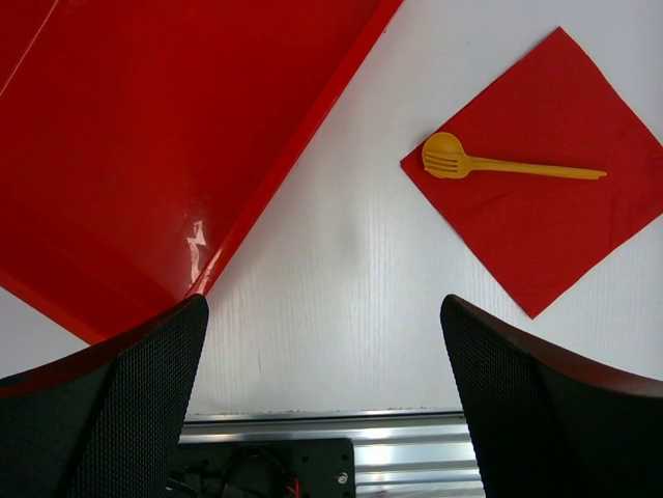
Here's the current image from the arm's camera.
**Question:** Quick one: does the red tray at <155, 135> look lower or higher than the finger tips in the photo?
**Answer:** higher

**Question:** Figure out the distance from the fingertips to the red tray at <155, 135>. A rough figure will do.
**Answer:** 31 cm

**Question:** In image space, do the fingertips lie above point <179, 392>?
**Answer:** yes

